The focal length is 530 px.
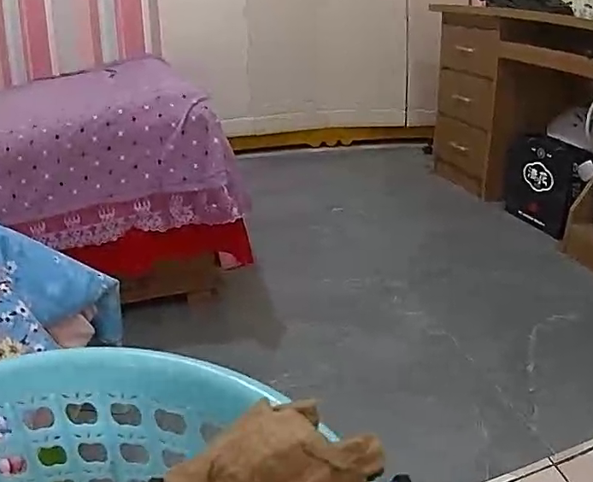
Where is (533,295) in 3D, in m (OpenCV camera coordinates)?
(0.612, 0.118, 1.262)

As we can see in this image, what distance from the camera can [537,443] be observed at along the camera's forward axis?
31.48 inches

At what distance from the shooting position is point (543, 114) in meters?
1.772

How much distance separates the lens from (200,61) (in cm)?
226.4

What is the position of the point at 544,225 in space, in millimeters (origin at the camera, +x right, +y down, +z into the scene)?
(833, -84, 1646)

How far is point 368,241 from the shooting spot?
5.098ft

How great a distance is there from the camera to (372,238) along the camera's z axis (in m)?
1.581

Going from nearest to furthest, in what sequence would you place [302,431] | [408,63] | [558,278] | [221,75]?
[302,431] → [558,278] → [221,75] → [408,63]

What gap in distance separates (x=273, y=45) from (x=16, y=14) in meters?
1.434

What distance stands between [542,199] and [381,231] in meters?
0.581

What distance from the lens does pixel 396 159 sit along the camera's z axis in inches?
93.69

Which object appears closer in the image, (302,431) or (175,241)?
(302,431)

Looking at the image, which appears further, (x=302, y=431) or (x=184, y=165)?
(x=184, y=165)

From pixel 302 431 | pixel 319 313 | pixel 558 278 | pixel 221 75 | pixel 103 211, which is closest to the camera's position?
pixel 302 431

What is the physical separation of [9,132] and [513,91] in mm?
1589

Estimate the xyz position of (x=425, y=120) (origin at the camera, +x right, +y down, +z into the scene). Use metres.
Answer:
(0.675, -0.656, 2.688)

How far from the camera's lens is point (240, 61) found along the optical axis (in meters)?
2.321

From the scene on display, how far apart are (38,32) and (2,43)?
20.3 cm

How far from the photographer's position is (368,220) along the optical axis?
170.6cm

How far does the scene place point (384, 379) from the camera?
97.5 centimetres

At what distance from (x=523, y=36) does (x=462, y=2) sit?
1.031 m

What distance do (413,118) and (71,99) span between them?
6.152 ft
